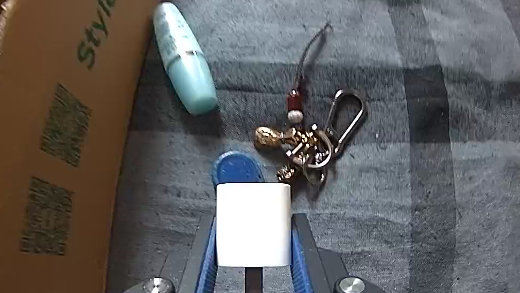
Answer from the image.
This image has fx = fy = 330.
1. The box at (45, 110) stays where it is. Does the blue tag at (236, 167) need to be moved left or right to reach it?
Left
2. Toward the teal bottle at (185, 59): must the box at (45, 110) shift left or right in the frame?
Right
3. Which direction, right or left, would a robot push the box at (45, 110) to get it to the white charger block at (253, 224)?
Right
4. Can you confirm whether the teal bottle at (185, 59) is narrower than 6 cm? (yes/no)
Yes
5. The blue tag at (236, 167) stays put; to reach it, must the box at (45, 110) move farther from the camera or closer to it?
Farther
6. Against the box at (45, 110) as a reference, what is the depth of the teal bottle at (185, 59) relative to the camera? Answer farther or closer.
Farther
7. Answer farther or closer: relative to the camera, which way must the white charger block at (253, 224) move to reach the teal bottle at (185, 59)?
Farther
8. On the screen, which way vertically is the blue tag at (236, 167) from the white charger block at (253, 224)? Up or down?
Up
